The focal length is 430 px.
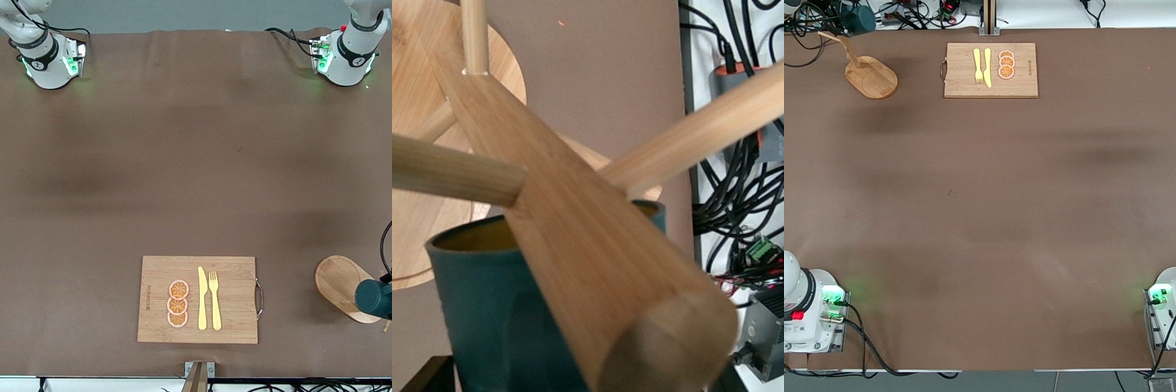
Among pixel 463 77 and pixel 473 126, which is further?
pixel 463 77

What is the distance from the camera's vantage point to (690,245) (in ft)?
1.529

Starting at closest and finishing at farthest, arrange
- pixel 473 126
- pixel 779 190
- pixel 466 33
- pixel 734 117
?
pixel 734 117 < pixel 473 126 < pixel 466 33 < pixel 779 190

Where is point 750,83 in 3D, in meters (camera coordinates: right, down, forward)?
(0.032, -0.022, 0.085)

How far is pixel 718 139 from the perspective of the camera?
0.284 feet

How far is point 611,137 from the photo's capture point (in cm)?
37.5

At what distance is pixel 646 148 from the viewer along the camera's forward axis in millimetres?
91

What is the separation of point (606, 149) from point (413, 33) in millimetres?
171

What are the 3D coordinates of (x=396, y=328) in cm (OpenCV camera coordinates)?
(-16.5, 11.4, 37.1)

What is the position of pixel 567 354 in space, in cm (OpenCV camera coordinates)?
(-0.5, 3.7, 9.8)

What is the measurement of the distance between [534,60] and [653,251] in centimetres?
28.6

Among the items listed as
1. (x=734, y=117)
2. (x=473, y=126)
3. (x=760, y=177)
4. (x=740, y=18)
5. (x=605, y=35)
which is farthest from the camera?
(x=760, y=177)

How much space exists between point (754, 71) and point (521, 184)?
1.111 ft

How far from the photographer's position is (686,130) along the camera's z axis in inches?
3.43

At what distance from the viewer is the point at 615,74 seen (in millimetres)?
353

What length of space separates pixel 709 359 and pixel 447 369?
0.356 ft

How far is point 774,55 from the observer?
1.375 ft

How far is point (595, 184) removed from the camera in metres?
0.087

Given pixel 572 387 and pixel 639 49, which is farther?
pixel 639 49

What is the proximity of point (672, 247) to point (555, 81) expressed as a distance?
289 millimetres

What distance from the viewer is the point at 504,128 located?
0.405ft

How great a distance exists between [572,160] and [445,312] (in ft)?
0.188

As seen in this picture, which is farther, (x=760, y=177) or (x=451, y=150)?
(x=760, y=177)
